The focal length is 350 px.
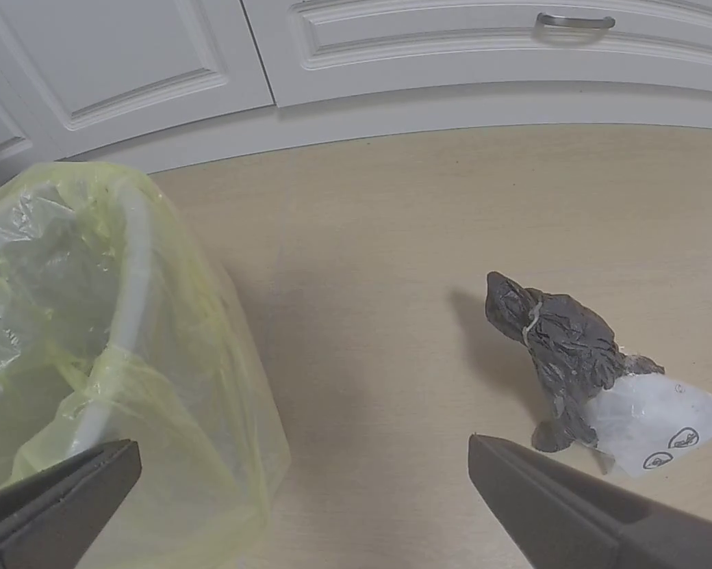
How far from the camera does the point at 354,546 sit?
250 millimetres

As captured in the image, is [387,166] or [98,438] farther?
[387,166]

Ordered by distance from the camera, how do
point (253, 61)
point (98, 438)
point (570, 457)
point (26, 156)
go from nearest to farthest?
point (98, 438), point (570, 457), point (253, 61), point (26, 156)

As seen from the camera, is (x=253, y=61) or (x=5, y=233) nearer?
(x=5, y=233)

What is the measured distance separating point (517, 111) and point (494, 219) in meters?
0.198

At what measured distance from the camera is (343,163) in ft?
1.617

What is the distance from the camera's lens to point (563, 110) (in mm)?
467

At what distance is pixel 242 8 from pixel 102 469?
0.456m

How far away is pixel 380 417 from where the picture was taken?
30.6 centimetres

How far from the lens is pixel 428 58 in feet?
1.297

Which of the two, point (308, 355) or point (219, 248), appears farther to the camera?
point (219, 248)

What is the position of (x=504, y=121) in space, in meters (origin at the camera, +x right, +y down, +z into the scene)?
(0.227, -0.237, 0.489)

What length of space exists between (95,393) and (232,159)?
532mm

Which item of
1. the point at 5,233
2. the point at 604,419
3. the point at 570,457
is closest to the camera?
the point at 5,233

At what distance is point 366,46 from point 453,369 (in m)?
0.377

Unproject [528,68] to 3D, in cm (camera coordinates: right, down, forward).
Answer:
(23.5, -27.6, 40.3)

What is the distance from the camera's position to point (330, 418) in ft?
1.017

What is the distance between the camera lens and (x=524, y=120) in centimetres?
48.6

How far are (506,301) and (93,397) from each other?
0.876 ft

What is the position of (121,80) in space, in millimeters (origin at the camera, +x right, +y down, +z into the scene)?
(-318, -287, 379)

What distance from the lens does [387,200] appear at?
0.443 meters

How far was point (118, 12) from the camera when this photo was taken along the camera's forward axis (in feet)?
0.983

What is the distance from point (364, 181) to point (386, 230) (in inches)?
3.61
